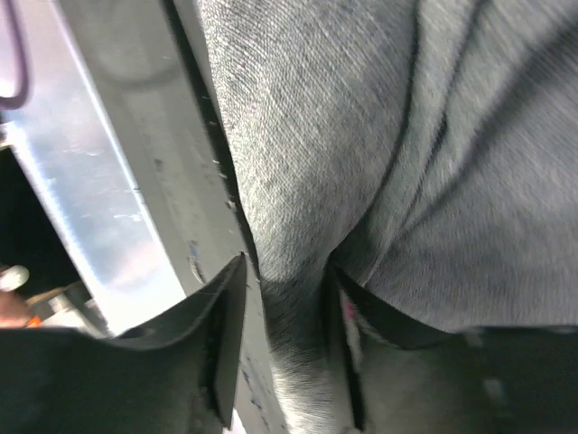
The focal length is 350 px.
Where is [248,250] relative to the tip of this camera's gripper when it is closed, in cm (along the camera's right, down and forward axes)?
(-2.0, -0.2, 5.5)

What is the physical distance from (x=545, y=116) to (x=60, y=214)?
60.3cm

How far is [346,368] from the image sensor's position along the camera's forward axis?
0.090 m

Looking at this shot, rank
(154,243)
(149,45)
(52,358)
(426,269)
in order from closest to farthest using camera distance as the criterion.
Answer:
(52,358) < (426,269) < (149,45) < (154,243)

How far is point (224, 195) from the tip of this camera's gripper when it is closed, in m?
0.064

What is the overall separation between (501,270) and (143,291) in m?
0.368

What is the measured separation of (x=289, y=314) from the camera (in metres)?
0.113

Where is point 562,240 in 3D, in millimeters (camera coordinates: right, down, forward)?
(68, 5, 87)

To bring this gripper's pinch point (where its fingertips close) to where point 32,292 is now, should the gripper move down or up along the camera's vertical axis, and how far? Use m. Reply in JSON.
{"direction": "down", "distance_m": 0.161}

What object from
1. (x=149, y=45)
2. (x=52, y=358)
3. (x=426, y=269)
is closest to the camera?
(x=52, y=358)

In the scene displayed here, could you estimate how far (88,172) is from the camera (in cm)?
33.9

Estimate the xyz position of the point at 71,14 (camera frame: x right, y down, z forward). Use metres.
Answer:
(-0.136, -0.129, 0.221)

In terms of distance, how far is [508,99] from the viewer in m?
0.082

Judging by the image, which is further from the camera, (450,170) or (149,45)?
(149,45)

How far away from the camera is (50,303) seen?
0.874 m

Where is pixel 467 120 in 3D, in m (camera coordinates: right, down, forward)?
(0.046, -0.025, 0.089)

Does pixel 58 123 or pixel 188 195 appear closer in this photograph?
pixel 188 195

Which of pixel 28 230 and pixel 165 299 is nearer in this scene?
pixel 165 299

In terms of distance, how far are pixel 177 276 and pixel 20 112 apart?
0.337 meters

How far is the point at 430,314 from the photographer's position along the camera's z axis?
12.7 centimetres

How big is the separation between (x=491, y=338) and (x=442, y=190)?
0.076 meters

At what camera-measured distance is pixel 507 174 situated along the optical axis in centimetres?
8.9

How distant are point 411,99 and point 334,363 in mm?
80

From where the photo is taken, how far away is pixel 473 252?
0.344 ft

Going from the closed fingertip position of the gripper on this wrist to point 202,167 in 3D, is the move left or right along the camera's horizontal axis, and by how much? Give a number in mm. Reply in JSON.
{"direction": "left", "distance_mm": 45}

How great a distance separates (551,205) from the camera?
0.281ft

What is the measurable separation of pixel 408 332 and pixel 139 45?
0.629ft
